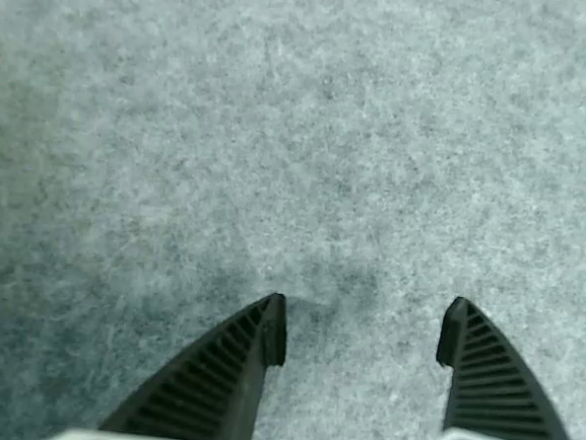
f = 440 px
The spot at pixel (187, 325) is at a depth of 13.3 cm.
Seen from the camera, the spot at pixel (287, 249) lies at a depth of 14.3 cm.
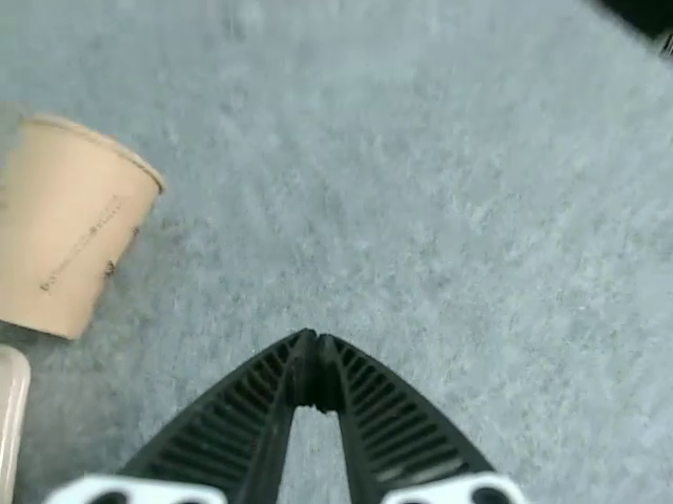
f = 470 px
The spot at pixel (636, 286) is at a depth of 28.1 cm.
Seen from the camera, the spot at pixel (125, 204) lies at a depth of 21.9 cm.
